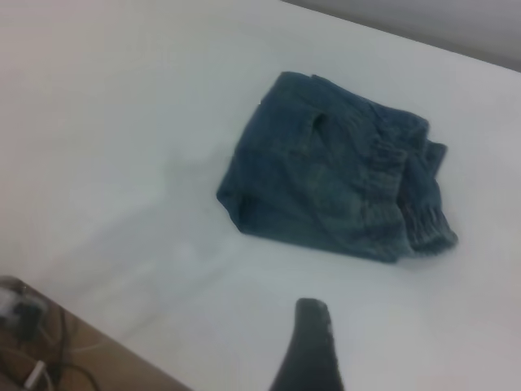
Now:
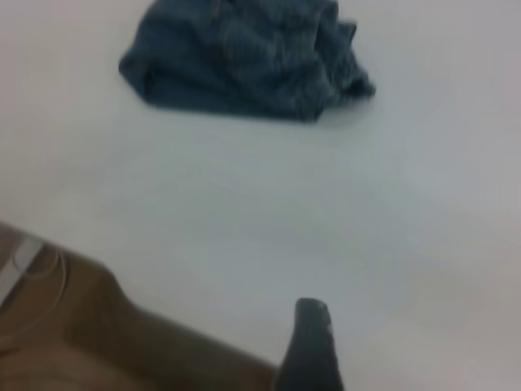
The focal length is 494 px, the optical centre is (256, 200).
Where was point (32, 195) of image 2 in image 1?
[144, 321]
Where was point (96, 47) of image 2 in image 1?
[197, 167]
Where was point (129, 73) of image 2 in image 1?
[225, 202]
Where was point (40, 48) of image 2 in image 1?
[150, 166]
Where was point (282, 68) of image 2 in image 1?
[365, 226]
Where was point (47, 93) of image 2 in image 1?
[156, 215]
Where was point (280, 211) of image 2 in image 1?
[357, 360]
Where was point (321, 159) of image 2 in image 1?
[399, 305]
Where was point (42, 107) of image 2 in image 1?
[152, 230]
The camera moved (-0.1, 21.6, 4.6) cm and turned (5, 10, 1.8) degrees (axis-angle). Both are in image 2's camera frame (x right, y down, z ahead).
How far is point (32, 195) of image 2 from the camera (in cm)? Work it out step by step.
Same point in image 1: (144, 321)
Lens distortion: small
With the camera's turn undone = (144, 321) rotated by (-5, -10, -1.8) degrees = (49, 382)
Parallax in y = 382 - 195 = 187 px
Pixels from centre = 382 - 200 = 182 px
Depth = (focal length * move down - pixels from centre * move ahead) / parallax = (494 * 21.6 - 182 * 4.6) / 187 = (10670.4 - 837.2) / 187 = 9833.2 / 187 = 52.6 cm
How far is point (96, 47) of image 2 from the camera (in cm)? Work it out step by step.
Same point in image 1: (197, 167)
Lens distortion: small
With the camera's turn undone = (197, 167) rotated by (-5, -10, -1.8) degrees = (107, 213)
Parallax in y = 213 - 47 = 166 px
Pixels from centre = 213 - 200 = 13 px
Depth = (focal length * move down - pixels from centre * move ahead) / parallax = (494 * 21.6 - 13 * 4.6) / 166 = (10670.4 - 59.8) / 166 = 10610.6 / 166 = 63.9 cm
